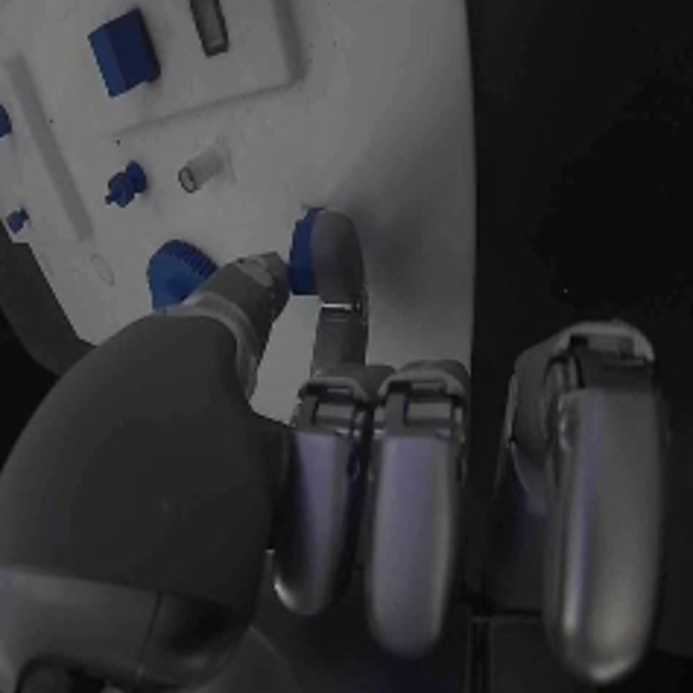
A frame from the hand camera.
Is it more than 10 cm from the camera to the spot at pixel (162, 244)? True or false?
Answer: true
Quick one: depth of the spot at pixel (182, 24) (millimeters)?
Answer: 112 mm
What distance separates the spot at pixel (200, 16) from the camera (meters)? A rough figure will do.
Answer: 0.11 m
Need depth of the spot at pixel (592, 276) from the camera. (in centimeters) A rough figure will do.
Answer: 12 cm
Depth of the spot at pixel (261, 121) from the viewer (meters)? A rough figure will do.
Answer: 0.13 m
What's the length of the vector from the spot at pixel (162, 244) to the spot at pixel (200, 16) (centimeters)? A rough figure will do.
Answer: 12 cm
